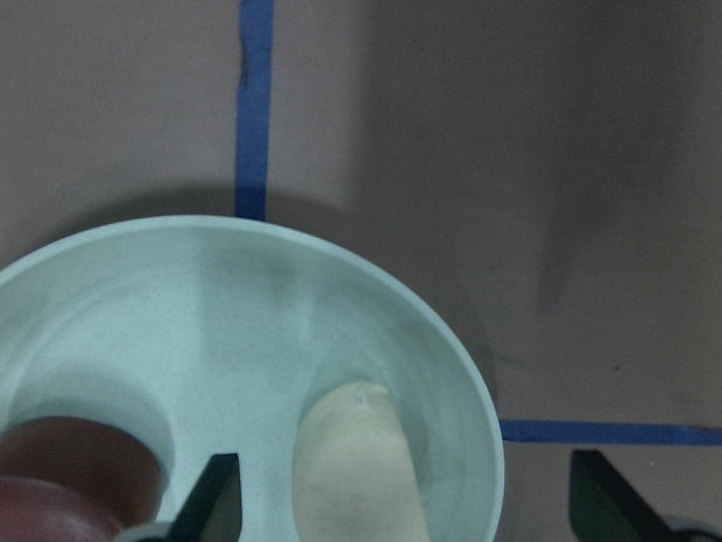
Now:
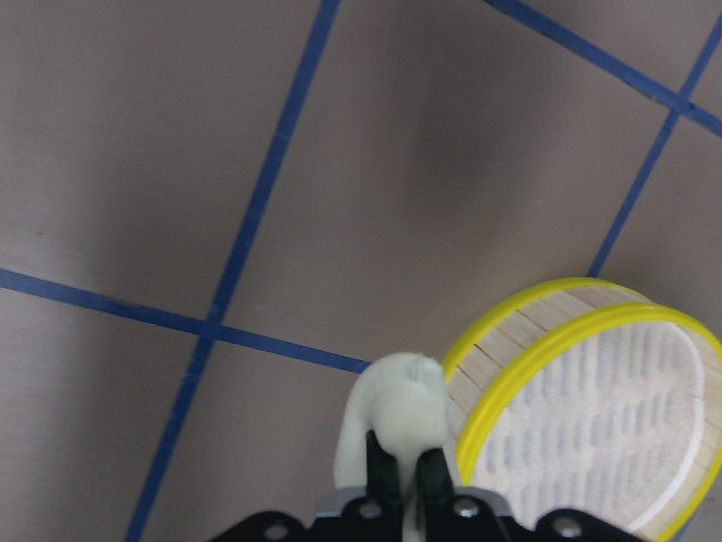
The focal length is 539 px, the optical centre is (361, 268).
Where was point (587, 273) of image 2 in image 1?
out of view
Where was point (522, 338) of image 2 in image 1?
out of view
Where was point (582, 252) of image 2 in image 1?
out of view
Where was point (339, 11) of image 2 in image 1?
out of view
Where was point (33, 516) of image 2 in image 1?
out of view
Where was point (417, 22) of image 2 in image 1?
out of view
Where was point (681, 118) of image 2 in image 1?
out of view
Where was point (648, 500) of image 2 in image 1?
out of view
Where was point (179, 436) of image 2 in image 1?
out of view
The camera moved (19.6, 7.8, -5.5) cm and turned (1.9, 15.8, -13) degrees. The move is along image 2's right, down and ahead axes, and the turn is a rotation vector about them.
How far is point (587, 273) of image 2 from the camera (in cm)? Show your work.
In image 1: out of view, so can't triangulate
Depth by eye ≈ 38.2 cm
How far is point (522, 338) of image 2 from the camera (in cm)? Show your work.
In image 1: out of view, so can't triangulate
Depth by eye ≈ 33.2 cm
